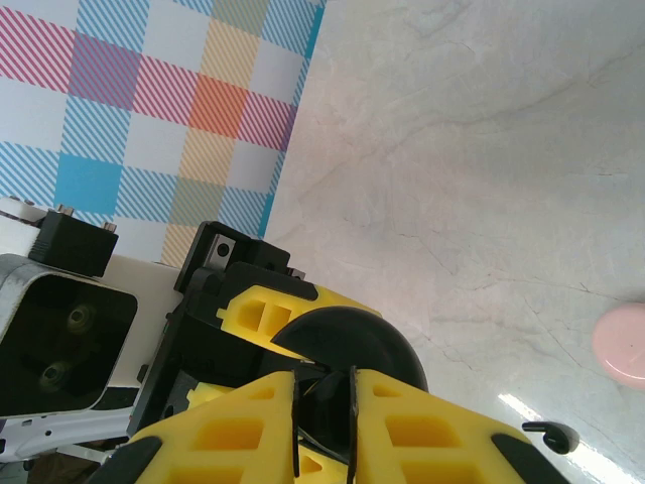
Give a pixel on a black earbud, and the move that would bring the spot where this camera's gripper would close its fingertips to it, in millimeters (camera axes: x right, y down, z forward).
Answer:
(557, 438), offset (162, 98, 175)

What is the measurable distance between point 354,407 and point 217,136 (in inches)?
26.92

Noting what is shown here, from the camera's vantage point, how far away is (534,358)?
293mm

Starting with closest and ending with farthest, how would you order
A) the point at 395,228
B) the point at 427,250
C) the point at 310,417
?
1. the point at 310,417
2. the point at 427,250
3. the point at 395,228

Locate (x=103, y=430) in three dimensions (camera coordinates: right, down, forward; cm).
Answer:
(-22.7, 19.8, 41.6)

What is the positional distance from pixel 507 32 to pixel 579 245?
20.1 centimetres

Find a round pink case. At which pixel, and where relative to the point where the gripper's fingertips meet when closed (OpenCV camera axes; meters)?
[620,346], offset (0.177, 0.026, 0.139)

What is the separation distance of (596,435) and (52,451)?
1.569ft

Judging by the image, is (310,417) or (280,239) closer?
(310,417)

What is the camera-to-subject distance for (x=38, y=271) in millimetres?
109

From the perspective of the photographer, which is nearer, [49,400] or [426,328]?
[49,400]

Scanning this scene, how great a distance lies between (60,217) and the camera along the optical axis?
12.2cm

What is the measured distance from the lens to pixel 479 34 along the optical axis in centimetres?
37.2

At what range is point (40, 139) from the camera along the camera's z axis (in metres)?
0.577

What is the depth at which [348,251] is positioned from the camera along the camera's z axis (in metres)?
0.509

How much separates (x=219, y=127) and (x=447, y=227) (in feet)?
1.545

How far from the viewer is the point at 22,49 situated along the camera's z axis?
0.535 metres

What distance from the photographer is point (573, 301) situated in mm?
274

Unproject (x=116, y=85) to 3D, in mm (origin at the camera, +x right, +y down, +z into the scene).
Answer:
(-307, -241, 599)
